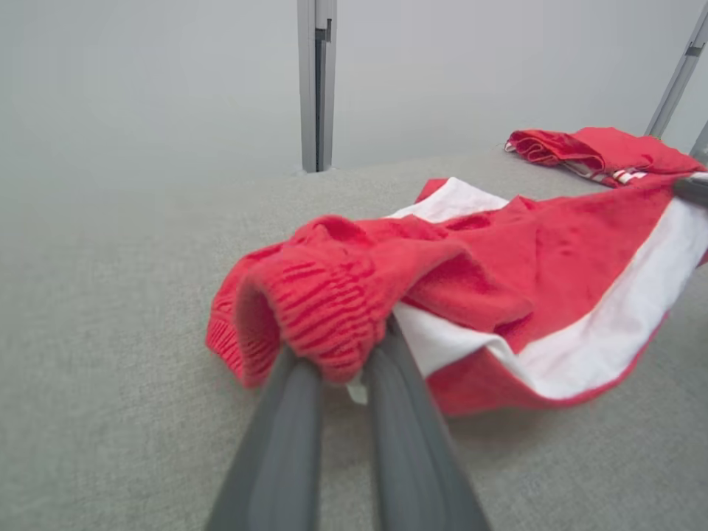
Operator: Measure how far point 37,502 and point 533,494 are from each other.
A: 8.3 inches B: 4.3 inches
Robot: A
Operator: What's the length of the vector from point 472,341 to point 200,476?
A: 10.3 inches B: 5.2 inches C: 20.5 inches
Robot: B
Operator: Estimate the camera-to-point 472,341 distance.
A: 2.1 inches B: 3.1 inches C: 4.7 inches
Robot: C
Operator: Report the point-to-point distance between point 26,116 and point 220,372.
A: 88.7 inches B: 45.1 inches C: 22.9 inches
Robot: C
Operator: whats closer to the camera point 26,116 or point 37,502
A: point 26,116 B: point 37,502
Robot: B
